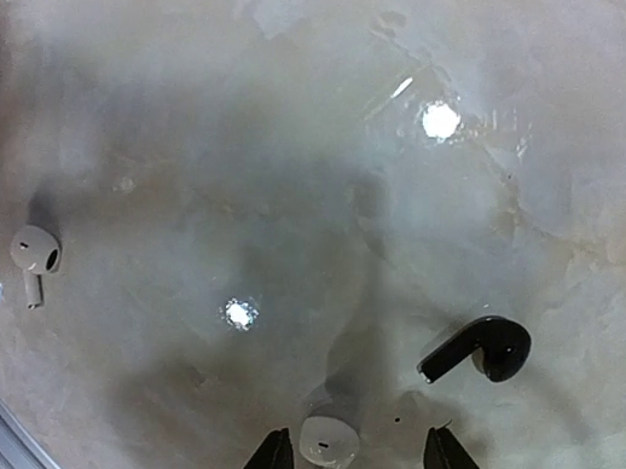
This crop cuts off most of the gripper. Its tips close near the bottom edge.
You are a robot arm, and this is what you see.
> Depth reading at the white earbud at pixel x=35, y=250? Measure in inches.
4.2 in
> Need to know: does aligning with the white earbud at pixel x=35, y=250 require a leftward move of the jaws?
Yes
> How big a vertical shift, in the gripper's own frame, aims the gripper at the white earbud at pixel x=35, y=250? Measure in inches.
1.5 in up
